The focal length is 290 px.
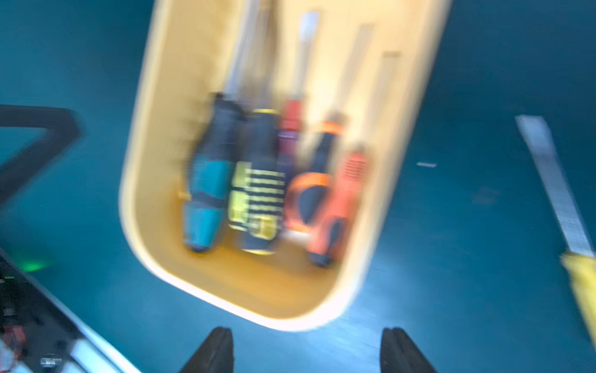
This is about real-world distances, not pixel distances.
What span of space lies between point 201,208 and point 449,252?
0.189m

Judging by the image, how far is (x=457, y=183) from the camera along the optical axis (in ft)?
0.720

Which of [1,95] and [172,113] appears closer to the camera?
[172,113]

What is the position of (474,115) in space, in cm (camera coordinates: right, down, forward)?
(13.1, -4.9, 21.5)

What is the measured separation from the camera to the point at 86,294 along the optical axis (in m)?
0.294

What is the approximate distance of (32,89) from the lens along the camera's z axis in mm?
294

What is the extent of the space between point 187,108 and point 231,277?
126 mm

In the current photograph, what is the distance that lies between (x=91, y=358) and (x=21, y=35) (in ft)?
1.043

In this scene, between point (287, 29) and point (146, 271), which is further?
point (146, 271)

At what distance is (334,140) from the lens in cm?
23.0

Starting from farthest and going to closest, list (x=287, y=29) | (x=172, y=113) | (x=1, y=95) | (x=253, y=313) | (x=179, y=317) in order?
(x=1, y=95) → (x=179, y=317) → (x=287, y=29) → (x=172, y=113) → (x=253, y=313)

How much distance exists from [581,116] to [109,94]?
389 millimetres

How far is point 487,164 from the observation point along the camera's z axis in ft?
0.705

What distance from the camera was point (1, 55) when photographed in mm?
300

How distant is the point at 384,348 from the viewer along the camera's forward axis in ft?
0.309

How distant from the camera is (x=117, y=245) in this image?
11.16 inches

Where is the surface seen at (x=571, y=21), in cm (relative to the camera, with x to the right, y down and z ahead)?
(19.0, -10.7, 20.1)

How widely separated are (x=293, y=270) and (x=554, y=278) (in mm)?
189

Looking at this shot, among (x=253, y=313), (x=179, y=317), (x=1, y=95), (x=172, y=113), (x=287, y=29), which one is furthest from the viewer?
(x=1, y=95)

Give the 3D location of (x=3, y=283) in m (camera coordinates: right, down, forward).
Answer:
(-0.303, 0.093, 0.293)

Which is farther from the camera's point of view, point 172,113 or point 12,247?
point 12,247

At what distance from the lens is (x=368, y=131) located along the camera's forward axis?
227mm

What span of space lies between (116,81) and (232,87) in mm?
133
